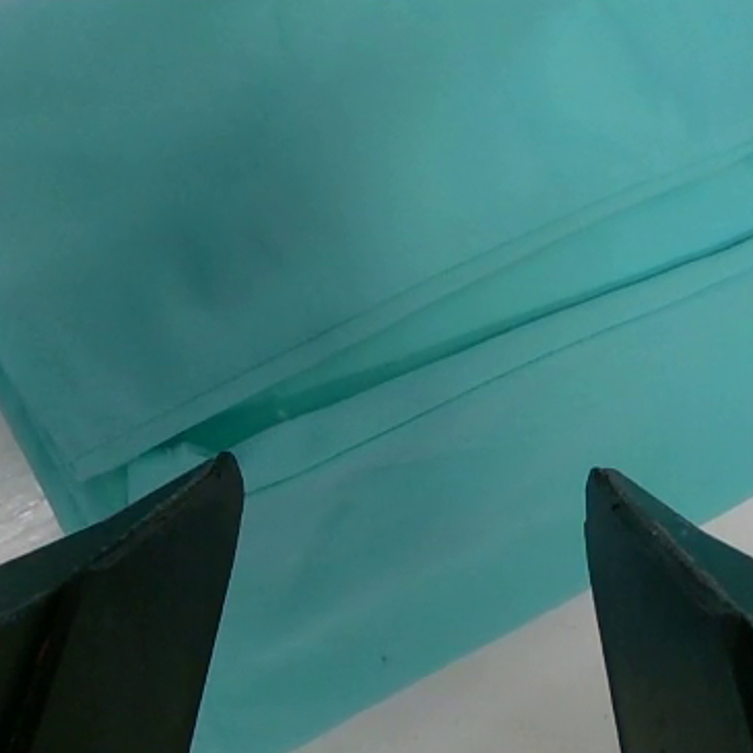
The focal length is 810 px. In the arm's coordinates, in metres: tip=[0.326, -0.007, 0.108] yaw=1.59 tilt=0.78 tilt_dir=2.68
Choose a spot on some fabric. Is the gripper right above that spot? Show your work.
Fabric: pixel (438, 201)
Spot straight below the gripper: (287, 385)
Gap right in the image ≈ 0.049 m
Gap up in the image ≈ 0.053 m
Image right, in the arm's axes = (cos(yaw), sin(yaw)) = (cos(1.59), sin(1.59)) = (-0.019, 1.000)
Image up, in the arm's axes = (-sin(yaw), cos(yaw)) = (-1.000, -0.019)
Move = gap right * image right + gap up * image up = 0.049 * (-0.019, 1.000) + 0.053 * (-1.000, -0.019) = (-0.054, 0.048) m
New position = tip + move = (0.326, -0.007) + (-0.054, 0.048) = (0.272, 0.041) m
Distance to move = sqrt((-0.054)^2 + 0.048^2) = 0.072 m
Lined up (within 0.02 m)? 0.072 >= 0.02, so no
